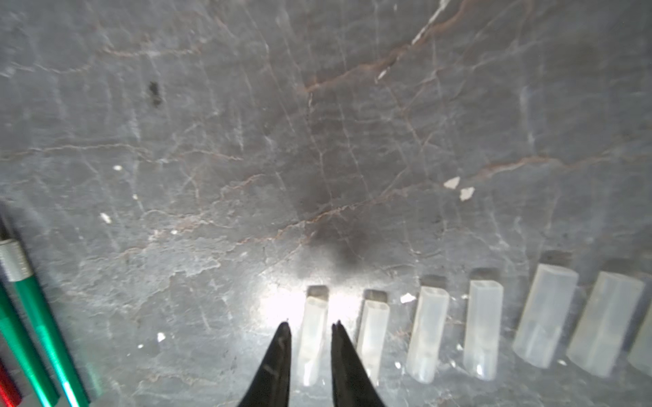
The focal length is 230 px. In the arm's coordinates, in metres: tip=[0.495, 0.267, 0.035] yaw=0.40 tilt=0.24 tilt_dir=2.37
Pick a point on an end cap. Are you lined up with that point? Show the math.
End cap: at (314, 338)
Spot straight below the gripper: (318, 302)
Error right in the image ~ -0.002 m
Error up in the image ~ -0.021 m
Image right, in the arm's axes = (cos(yaw), sin(yaw)) = (cos(0.40), sin(0.40)) = (0.921, 0.389)
Image up, in the arm's axes = (-sin(yaw), cos(yaw)) = (-0.389, 0.921)
Move = error right * image right + error up * image up = -0.002 * (0.921, 0.389) + (-0.021) * (-0.389, 0.921) = (0.006, -0.020) m
Goal = tip + move = (0.495, 0.267) + (0.006, -0.020) = (0.501, 0.247) m
Length of the move = sqrt(0.006**2 + (-0.020)**2) = 0.021 m
Lined up (within 0.02 m)? 0.021 >= 0.02, so no
